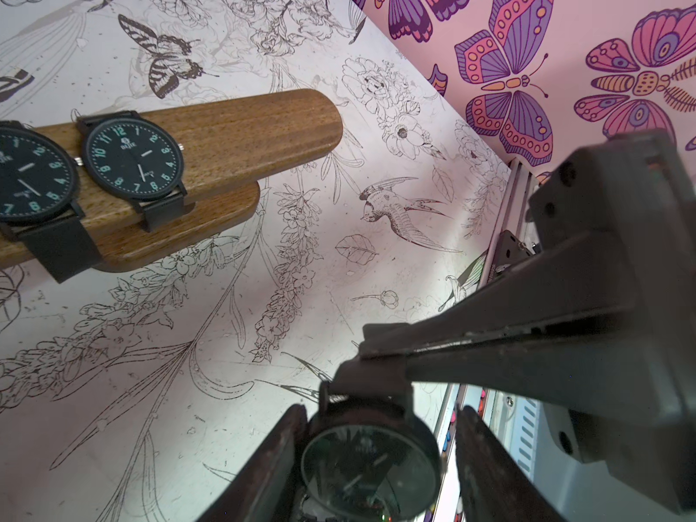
**Can I get the width of the watch located at (132, 156) in inches? Digits only.**
1.6

